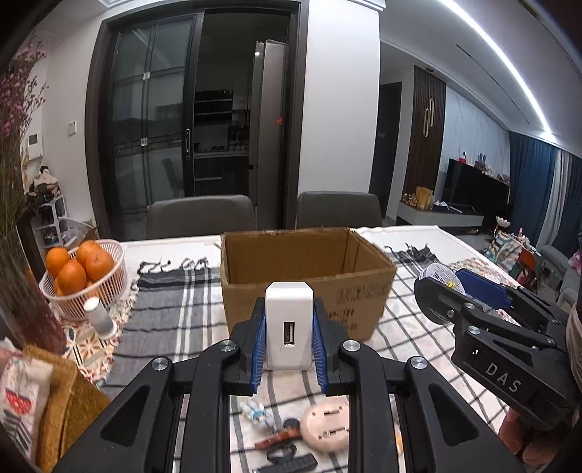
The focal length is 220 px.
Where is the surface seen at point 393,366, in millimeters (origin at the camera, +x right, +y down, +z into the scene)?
(38, 43, 66)

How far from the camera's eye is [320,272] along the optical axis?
0.431 metres

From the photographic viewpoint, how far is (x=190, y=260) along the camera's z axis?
0.547 metres

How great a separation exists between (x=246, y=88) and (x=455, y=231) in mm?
3813

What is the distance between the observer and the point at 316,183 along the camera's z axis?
1.553 m

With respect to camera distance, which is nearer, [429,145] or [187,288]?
[187,288]

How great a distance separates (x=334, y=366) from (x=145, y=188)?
1733 mm

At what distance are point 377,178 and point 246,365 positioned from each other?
357.9 cm

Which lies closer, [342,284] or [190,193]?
[342,284]

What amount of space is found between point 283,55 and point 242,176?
2.121 metres

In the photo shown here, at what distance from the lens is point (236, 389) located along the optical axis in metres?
0.062

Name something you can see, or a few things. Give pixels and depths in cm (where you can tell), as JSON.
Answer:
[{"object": "open cardboard box", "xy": [330, 293], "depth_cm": 26.4}, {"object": "white USB charger", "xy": [289, 328], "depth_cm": 9.3}, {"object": "tin", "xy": [440, 277]}, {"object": "small white cylinder", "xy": [98, 317]}]

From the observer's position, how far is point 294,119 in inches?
50.96

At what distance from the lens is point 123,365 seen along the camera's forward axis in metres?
0.251

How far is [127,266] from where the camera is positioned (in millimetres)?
495

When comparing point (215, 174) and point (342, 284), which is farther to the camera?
point (215, 174)

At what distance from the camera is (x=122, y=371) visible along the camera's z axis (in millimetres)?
241

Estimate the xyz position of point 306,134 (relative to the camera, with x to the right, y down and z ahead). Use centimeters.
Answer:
(12.1, -75.8, 136.3)
